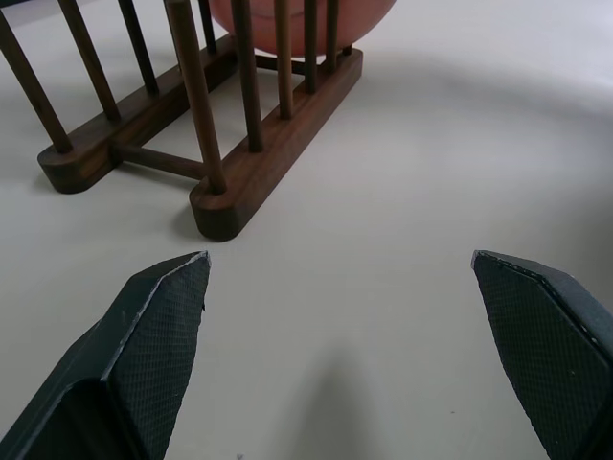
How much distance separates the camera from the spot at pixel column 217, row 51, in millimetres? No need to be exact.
308
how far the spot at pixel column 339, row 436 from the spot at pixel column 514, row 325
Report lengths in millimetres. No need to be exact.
67
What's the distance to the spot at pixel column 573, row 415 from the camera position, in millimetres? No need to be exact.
64
